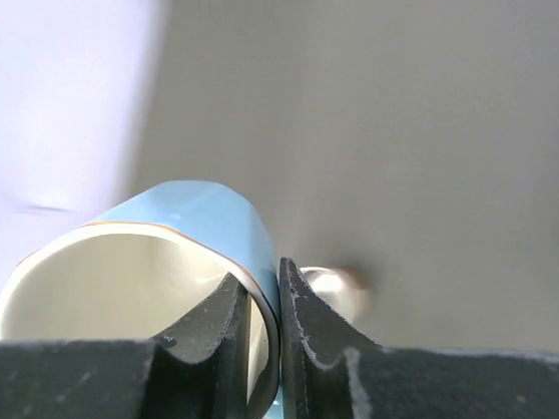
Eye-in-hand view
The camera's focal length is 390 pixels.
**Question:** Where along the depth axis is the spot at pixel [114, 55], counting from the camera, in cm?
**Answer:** That's 70.0 centimetres.

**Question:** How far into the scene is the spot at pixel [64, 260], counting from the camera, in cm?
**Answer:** It's roughly 11.9 centimetres from the lens.

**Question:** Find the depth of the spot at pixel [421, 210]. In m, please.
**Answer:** That's 0.458 metres.

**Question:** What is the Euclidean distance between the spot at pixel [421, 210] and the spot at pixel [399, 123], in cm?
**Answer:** Just about 11.0 centimetres.

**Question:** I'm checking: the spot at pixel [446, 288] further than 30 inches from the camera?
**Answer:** No

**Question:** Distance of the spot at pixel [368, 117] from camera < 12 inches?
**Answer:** No

